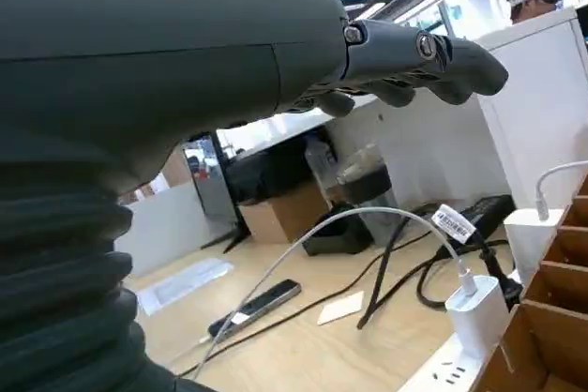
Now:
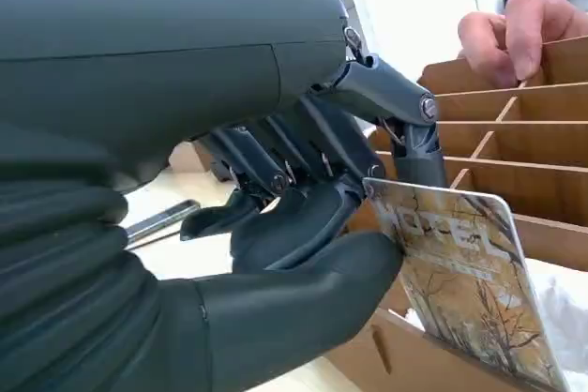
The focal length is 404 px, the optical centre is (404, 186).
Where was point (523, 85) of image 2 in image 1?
out of view
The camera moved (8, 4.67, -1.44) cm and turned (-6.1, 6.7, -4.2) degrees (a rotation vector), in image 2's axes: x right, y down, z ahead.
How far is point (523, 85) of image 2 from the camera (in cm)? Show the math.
Match in image 1: out of view, so can't triangulate
Estimated depth ≈ 20.2 cm
